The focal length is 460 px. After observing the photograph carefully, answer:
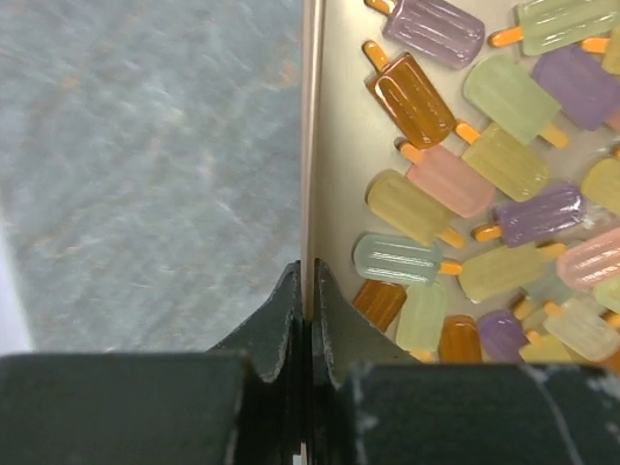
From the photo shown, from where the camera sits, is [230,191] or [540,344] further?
[230,191]

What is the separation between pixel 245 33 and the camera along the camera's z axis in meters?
0.289

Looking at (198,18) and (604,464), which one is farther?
(198,18)

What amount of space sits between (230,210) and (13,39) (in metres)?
0.251

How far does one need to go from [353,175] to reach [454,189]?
1.37 inches

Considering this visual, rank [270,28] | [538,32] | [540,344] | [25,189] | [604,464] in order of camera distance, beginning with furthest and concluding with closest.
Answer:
[25,189] > [270,28] > [540,344] > [538,32] > [604,464]

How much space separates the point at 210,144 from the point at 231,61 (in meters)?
0.055

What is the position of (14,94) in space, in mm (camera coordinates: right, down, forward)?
(-237, -111, 364)

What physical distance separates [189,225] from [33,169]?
0.153 m

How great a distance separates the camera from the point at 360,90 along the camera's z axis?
151 mm

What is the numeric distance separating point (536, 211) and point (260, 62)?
195mm

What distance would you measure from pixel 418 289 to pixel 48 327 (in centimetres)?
29.8

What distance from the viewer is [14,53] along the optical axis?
14.40 inches

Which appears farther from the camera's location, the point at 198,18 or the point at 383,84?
the point at 198,18

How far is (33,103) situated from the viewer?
1.170 ft

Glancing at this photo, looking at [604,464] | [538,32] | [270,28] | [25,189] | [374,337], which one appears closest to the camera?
[604,464]

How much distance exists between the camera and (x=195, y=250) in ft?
0.980

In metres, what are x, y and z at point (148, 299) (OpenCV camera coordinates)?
(-0.109, 0.045, 0.311)

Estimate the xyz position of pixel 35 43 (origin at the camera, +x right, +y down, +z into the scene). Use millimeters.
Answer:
(-217, -150, 358)

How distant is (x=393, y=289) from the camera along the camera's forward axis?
167 mm

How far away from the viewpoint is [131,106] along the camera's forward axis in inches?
12.63

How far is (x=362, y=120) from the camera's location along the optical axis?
0.153 m

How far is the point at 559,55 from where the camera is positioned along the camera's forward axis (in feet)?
0.465
